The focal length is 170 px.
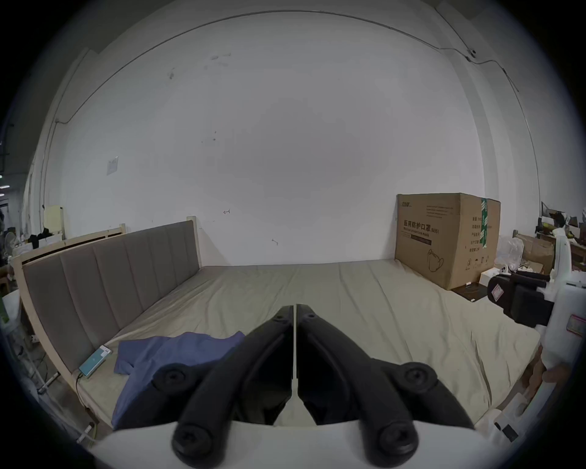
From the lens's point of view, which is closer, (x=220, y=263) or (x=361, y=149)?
(x=361, y=149)

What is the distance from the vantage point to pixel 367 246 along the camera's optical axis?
1201mm

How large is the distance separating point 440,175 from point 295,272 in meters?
1.44

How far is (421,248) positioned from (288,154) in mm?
1062

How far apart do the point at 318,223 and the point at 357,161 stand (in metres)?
0.52

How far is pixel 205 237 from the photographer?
1187 mm

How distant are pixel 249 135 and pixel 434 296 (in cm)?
145.8

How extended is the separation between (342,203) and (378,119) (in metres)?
0.73

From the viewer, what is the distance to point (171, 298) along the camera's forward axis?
0.70 meters

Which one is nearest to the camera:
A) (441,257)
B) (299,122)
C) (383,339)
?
(383,339)

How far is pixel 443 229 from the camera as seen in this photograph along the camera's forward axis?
69.9 centimetres

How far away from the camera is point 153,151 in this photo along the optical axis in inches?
41.48

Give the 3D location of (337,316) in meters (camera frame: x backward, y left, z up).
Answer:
(-0.596, -0.168, -0.305)

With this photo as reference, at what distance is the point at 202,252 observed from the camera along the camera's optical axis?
1.21m

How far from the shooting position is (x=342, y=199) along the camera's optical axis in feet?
3.75

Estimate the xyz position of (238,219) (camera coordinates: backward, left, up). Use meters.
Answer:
(-1.169, 0.383, 0.114)

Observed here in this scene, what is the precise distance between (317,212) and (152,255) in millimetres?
1018

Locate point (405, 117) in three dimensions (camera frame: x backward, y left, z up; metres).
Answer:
(-0.977, -0.892, 0.938)

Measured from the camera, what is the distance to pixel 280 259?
121.8cm

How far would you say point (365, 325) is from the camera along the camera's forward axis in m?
0.52

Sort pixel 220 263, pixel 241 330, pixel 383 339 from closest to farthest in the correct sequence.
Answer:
pixel 383 339
pixel 241 330
pixel 220 263

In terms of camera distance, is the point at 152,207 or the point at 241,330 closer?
the point at 241,330

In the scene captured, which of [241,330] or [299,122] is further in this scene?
[299,122]
